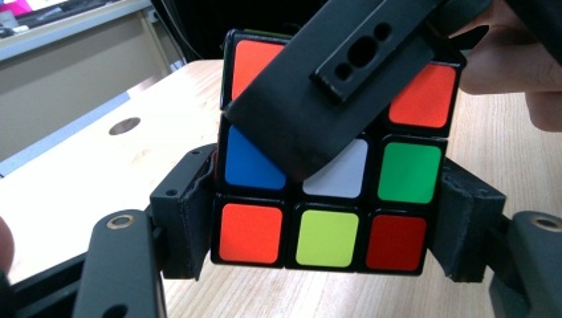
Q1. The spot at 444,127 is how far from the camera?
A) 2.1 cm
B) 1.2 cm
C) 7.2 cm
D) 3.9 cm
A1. C

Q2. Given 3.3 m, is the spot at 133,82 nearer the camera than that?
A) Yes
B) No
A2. A

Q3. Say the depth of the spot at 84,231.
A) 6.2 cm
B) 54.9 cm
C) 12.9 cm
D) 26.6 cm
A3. D

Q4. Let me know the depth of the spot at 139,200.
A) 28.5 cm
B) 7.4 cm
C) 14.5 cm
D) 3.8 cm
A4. A

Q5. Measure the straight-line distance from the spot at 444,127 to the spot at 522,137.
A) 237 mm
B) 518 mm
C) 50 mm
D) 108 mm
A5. A

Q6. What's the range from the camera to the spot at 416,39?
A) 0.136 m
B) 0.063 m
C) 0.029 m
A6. B

